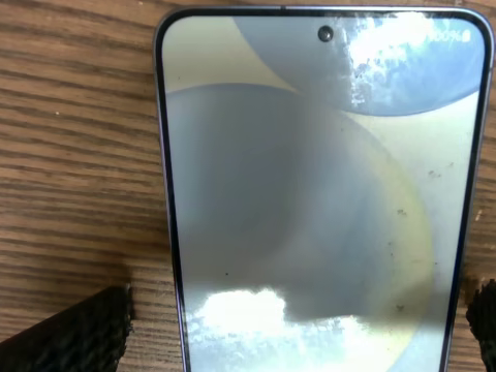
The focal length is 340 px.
Distance the end effector must still advance to draw even with the phone at pixel 321,176? Spell it out.
Answer:
nine millimetres
What move in the plane at right angles to the fingers makes the tool tip face the phone at pixel 321,176 head-on? Spell it out.
Answer:
nine millimetres to the right, thirty-six millimetres up
